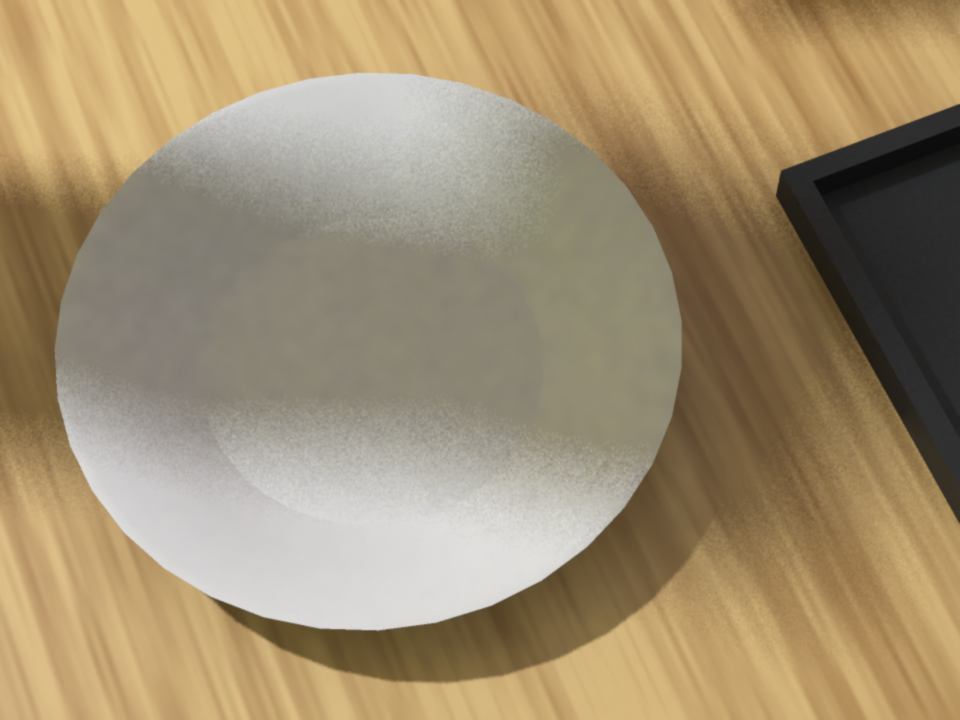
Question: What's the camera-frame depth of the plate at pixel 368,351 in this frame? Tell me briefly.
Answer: 24.3 inches.

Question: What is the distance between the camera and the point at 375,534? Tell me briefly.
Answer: The camera is 23.3 inches from the point at 375,534.

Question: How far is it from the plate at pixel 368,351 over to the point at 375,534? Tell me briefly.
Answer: The distance is about 2.1 inches.

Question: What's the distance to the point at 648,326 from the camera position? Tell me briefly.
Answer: I'd estimate 23.7 inches.

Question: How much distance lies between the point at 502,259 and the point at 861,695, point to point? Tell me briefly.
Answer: Somewhere around 6.0 inches.

